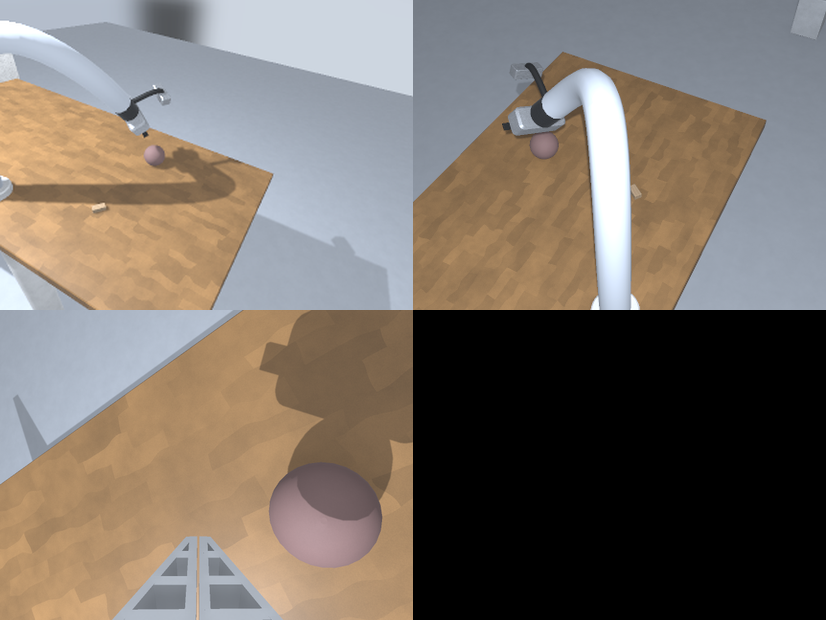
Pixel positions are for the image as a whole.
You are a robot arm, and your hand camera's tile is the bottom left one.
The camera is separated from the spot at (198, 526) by 24.2 centimetres.
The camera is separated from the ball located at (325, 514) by 14.4 centimetres.
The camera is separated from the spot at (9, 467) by 147.7 centimetres.
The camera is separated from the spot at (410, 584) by 18.3 centimetres.
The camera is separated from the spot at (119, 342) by 124.0 centimetres.
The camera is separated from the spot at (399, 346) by 19.2 centimetres.
